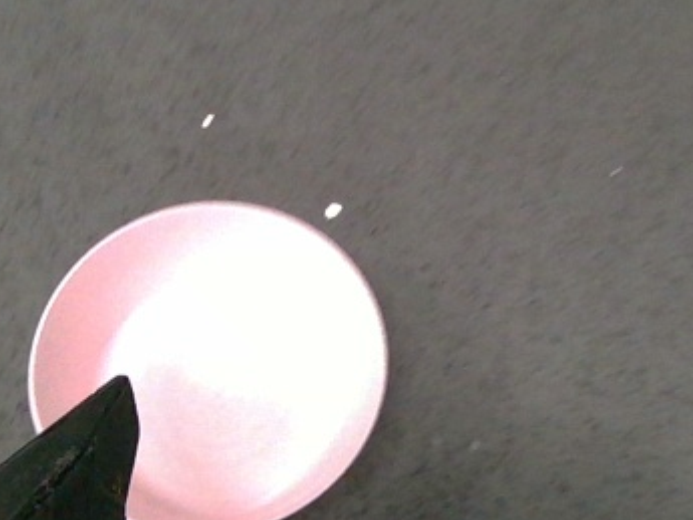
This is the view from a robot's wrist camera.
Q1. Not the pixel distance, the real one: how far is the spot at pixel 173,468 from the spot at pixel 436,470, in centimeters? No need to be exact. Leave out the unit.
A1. 10

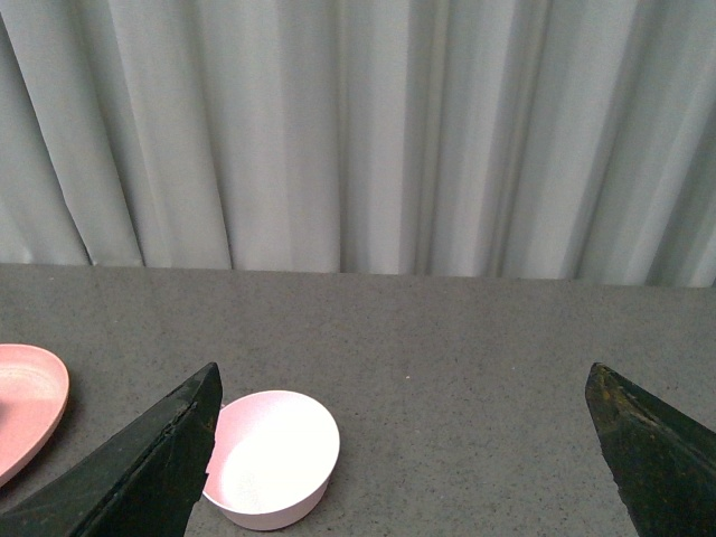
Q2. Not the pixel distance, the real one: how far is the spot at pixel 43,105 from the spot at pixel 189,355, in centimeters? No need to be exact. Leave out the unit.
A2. 37

